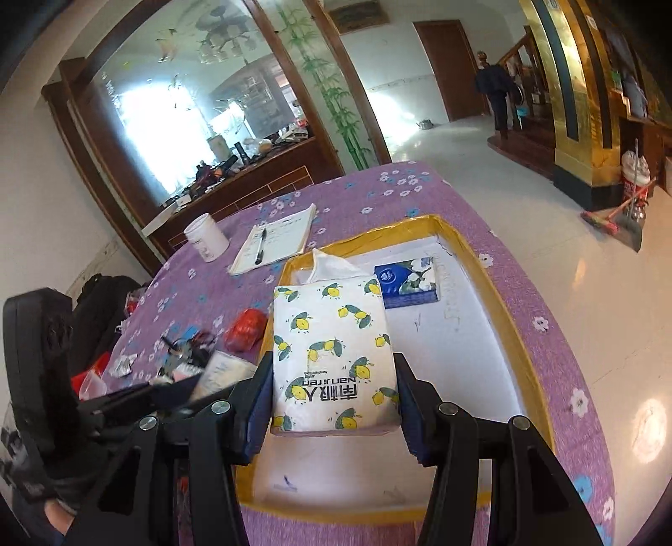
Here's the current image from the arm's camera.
### Which is nearer to us in this shot, the spot at 147,247 or the spot at 507,468?
The spot at 507,468

### Going by depth from the camera, is the lemon-print tissue pack at pixel 332,357 the nearer one relative to the spot at 408,147?
Yes

